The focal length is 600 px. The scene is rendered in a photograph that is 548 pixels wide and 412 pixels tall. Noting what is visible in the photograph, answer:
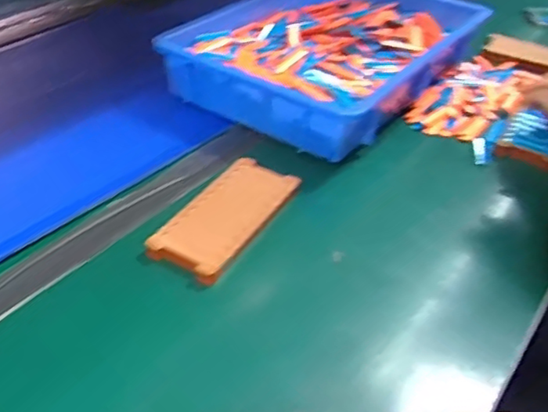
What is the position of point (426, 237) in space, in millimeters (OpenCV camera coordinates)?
(155, 33, 631)

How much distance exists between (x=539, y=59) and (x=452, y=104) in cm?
27.4

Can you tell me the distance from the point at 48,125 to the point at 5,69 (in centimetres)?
14.8

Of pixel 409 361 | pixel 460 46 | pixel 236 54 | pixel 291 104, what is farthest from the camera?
pixel 460 46

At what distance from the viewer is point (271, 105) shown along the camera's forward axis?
69.6 cm

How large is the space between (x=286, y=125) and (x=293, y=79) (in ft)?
0.256

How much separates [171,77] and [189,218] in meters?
0.253

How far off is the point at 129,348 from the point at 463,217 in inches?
14.75

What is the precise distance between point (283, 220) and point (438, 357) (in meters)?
0.208

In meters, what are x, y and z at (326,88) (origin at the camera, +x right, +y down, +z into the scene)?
(0.064, -0.144, 0.752)

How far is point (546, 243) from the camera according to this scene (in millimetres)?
636

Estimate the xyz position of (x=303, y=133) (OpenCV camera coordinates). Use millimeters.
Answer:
(33, -82, 692)

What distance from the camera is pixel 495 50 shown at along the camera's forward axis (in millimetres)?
1062

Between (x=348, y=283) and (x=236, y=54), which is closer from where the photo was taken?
(x=348, y=283)

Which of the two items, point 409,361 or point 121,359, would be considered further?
point 409,361

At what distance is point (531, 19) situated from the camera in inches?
48.32

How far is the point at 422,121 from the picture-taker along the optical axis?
0.816 metres

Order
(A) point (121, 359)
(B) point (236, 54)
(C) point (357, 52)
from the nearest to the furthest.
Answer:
(A) point (121, 359) < (B) point (236, 54) < (C) point (357, 52)

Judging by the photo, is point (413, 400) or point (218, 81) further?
point (218, 81)

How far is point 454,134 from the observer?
808 mm

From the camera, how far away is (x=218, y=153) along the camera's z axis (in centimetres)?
72.1

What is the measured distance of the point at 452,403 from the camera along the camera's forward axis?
0.629m

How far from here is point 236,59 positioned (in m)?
0.776
